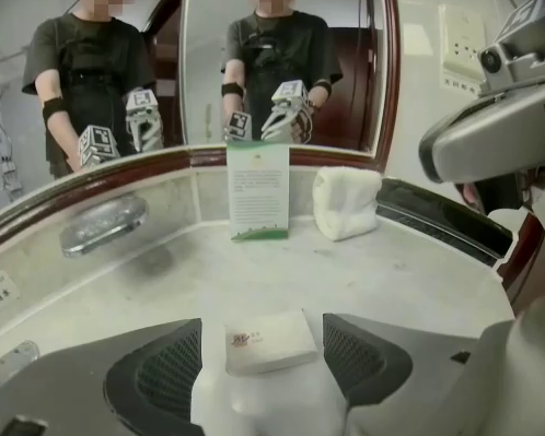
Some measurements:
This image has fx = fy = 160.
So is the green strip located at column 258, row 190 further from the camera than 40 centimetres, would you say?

No

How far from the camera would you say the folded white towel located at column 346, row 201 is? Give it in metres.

About 0.283 metres.

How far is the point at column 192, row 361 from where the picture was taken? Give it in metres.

Roughly 0.061 metres.

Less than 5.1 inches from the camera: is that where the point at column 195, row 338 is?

Yes

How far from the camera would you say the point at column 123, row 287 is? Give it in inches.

5.9 inches.

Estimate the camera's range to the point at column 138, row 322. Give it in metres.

Somewhere near 0.117 metres.

